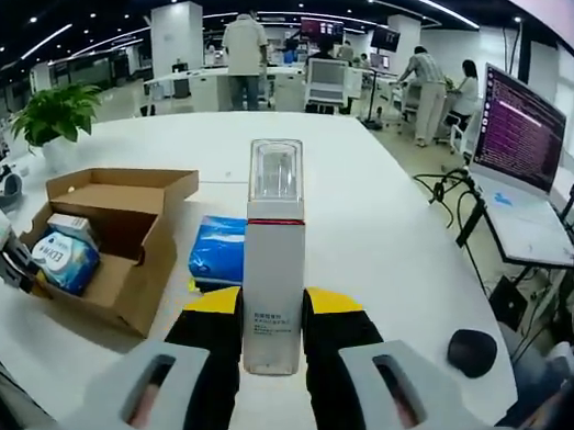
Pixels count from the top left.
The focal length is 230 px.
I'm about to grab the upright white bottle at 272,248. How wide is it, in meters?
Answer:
Close to 0.027 meters.
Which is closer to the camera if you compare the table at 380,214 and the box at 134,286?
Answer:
That's the box.
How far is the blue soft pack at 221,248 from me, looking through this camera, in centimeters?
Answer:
28.4 centimeters, roughly.
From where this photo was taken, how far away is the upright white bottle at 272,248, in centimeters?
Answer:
About 10.2 centimeters.
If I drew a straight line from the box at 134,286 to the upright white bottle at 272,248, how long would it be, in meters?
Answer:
About 0.206 meters.
